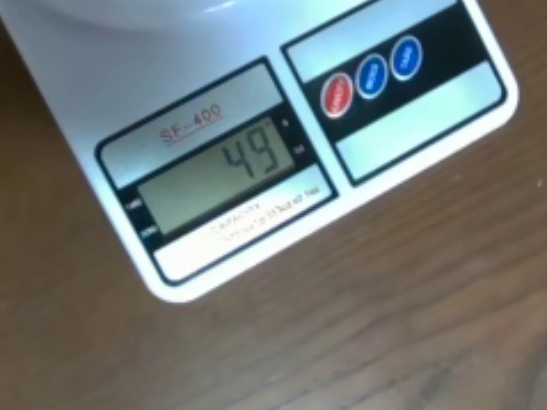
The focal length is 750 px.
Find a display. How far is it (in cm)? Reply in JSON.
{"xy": [248, 161], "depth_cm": 25.7}
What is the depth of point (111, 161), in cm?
25.0
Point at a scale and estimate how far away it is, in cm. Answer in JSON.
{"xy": [264, 58], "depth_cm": 25.8}
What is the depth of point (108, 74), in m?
0.251
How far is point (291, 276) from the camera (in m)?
0.272
